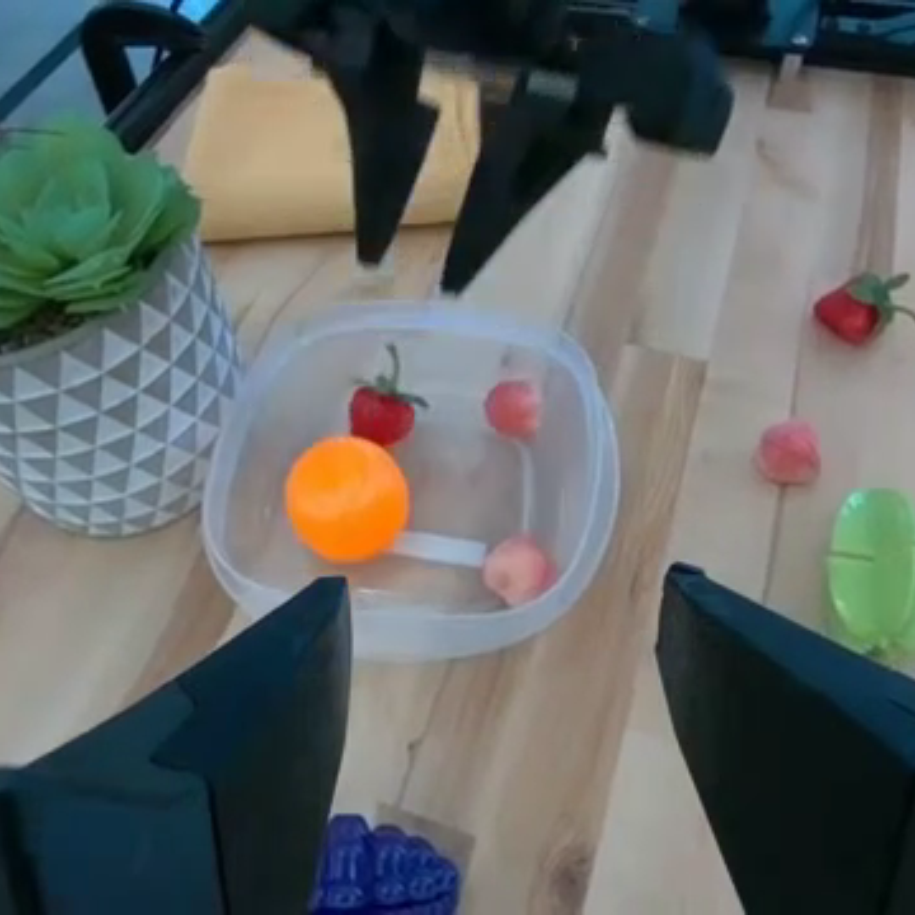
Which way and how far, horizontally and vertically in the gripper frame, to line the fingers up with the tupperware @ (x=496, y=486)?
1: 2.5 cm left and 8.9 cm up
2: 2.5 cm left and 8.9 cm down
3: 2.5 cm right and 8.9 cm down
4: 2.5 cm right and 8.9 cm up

3

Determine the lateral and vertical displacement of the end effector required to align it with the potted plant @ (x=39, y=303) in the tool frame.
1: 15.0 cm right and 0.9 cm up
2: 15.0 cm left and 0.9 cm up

2

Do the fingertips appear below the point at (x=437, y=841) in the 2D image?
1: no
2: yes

1

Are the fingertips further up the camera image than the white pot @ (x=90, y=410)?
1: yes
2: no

2

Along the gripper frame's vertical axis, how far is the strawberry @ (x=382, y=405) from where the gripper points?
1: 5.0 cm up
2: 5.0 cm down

2

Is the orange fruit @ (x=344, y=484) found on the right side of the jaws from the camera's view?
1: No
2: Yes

1

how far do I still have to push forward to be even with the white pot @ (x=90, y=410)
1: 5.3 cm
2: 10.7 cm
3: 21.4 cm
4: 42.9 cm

3

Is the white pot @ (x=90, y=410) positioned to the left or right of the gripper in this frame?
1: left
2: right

1

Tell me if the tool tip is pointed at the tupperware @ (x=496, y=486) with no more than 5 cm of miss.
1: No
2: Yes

1

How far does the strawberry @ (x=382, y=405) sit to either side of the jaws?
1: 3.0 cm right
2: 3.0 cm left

2

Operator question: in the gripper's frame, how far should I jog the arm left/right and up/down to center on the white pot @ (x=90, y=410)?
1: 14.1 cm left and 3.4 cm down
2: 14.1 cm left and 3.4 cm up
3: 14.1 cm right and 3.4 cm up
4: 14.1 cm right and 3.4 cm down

1

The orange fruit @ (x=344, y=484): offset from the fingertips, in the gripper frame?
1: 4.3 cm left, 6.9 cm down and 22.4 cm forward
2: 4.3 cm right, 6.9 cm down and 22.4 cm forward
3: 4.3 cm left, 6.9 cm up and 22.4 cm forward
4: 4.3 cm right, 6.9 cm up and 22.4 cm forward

1

